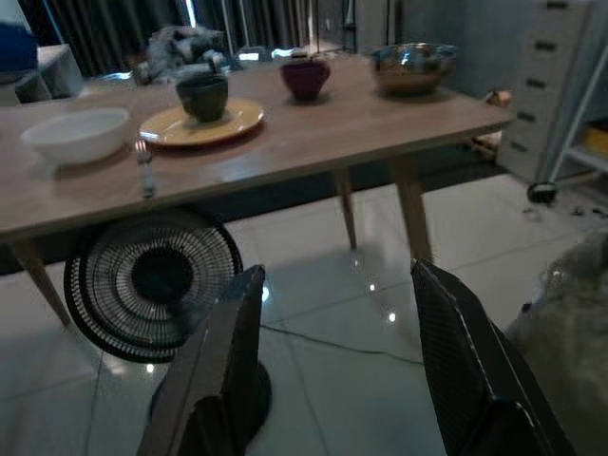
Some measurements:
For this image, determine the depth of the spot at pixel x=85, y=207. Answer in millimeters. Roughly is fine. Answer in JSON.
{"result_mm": 487}
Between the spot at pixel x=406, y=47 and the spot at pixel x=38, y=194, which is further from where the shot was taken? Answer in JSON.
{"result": "spot at pixel x=406, y=47"}
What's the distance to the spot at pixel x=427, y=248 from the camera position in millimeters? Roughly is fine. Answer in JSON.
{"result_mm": 819}
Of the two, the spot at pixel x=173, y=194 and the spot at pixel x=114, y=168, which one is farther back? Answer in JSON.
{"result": "spot at pixel x=114, y=168"}
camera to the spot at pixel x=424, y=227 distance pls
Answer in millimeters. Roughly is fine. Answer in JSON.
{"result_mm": 797}
